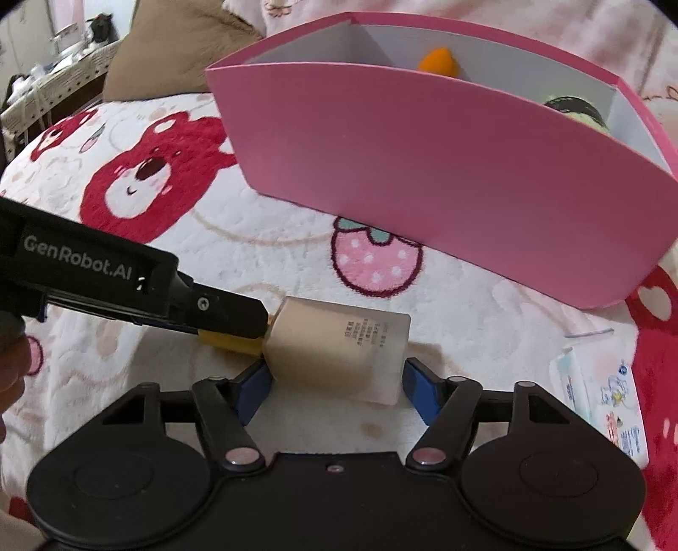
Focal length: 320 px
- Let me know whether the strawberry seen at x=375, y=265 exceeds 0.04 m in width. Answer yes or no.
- yes
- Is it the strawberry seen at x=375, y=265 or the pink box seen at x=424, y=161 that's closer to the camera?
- the pink box
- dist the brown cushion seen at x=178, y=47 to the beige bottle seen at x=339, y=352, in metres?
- 0.572 m
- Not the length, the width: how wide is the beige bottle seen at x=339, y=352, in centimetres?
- 4.1 cm
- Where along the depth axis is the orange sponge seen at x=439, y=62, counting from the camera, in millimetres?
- 223 mm
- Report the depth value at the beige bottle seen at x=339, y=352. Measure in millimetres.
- 126 mm
